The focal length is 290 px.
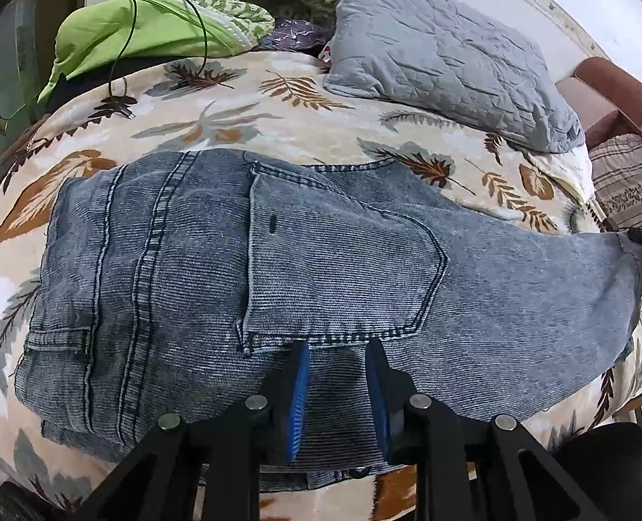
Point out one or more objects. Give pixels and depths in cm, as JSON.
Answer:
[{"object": "grey quilted pillow", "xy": [446, 59], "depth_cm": 40.4}, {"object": "leaf-patterned blanket", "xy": [224, 118], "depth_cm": 30.3}]

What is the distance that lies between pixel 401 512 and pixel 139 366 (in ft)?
0.579

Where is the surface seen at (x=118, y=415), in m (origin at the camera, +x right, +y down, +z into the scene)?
(-0.088, 0.064, 0.085)

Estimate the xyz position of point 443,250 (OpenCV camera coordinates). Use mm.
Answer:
(83, -7, 182)

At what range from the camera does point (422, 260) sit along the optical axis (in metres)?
0.169

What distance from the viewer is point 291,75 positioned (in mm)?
436

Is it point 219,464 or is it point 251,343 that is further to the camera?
point 251,343

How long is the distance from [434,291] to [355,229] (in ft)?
0.199

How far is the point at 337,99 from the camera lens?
0.418 metres

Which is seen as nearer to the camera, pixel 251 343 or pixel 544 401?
pixel 251 343

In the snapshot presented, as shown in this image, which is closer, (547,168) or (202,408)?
(202,408)

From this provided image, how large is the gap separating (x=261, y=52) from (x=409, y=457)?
0.628m

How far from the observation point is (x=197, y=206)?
0.455ft

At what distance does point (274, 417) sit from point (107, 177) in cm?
16.7

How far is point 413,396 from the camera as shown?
0.074 m

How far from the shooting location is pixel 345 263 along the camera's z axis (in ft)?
0.485

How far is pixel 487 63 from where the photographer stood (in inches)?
16.35

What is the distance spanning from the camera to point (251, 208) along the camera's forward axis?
14.7 centimetres
